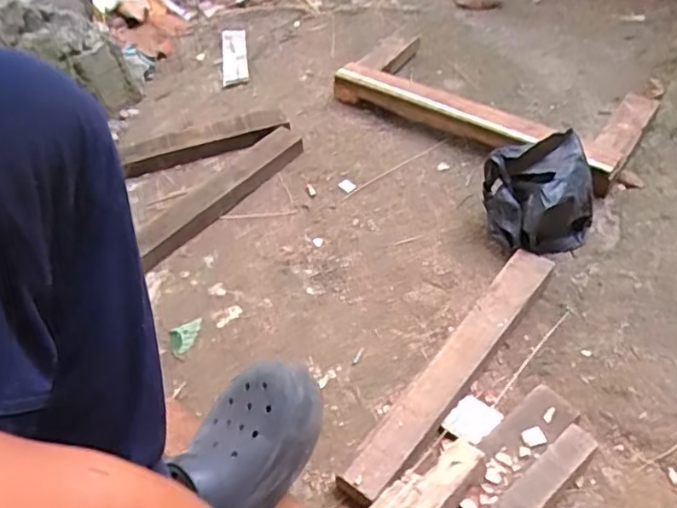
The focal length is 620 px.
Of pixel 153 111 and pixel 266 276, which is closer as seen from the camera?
pixel 266 276

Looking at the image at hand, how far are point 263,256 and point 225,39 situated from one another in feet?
2.481

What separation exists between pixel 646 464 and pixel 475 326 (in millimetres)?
263

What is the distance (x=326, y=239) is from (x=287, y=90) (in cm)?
46.4

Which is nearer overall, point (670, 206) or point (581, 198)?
point (581, 198)

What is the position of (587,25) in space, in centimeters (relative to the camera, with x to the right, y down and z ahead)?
(59.5, -54.8, 148.3)

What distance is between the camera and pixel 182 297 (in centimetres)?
97.9

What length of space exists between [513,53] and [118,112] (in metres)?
0.884

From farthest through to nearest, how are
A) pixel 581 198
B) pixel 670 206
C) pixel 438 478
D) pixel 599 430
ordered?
pixel 670 206 → pixel 581 198 → pixel 599 430 → pixel 438 478

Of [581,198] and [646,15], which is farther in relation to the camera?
[646,15]

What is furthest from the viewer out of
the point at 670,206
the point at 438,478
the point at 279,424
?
the point at 670,206

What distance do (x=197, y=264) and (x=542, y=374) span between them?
1.863ft

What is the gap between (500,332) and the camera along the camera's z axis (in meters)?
0.845

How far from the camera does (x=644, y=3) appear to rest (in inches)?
60.13

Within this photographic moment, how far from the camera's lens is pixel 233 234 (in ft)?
3.527

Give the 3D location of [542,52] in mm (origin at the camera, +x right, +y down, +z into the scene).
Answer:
(464, -458, 1407)

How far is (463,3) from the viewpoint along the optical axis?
1.596 meters

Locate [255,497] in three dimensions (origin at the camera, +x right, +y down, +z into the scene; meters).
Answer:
(-0.078, 0.228, 0.581)

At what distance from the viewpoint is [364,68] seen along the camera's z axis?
1294 millimetres

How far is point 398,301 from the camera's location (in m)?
0.950

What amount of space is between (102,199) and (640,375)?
0.743 m

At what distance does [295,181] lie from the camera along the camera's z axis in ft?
3.805

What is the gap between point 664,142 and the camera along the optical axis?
3.717ft
